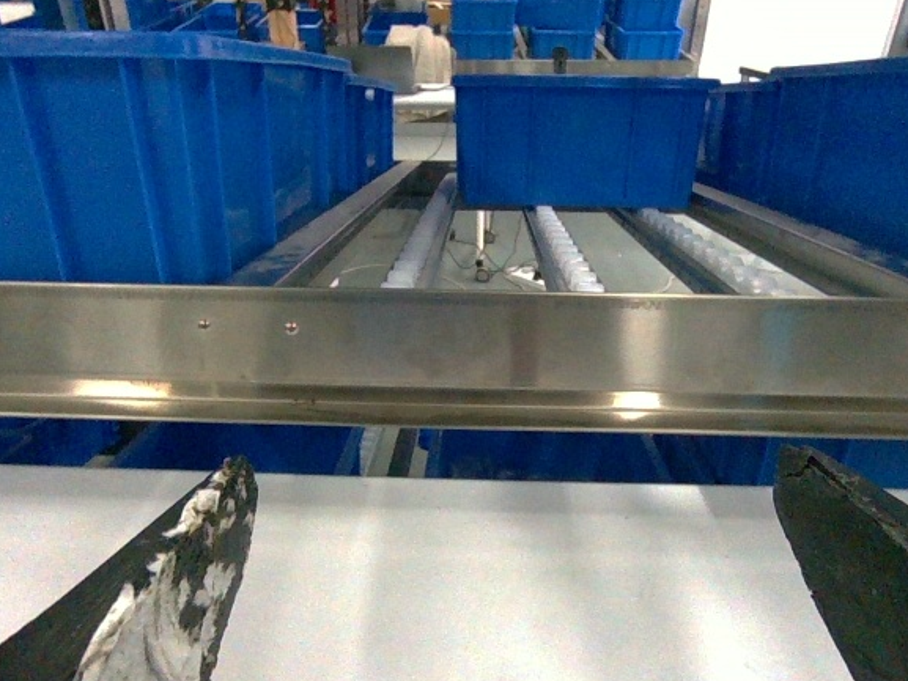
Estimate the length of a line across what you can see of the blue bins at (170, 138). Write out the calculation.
Real span ≈ 14.8 cm
Edge pixels: (169, 282), (172, 33)
Span in pixels = sqrt((172 - 169)^2 + (282 - 33)^2) = 249 px
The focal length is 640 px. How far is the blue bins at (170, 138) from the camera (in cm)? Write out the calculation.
Distance = focal length * real span / span in pixels = 640 * 14.8 / 249 = 38.0 cm
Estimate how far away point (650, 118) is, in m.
0.81
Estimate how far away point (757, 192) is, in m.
0.82
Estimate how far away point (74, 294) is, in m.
0.39
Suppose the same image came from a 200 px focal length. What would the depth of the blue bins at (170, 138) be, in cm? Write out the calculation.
Distance = focal length * real span / span in pixels = 200 * 14.8 / 249 = 11.9 cm
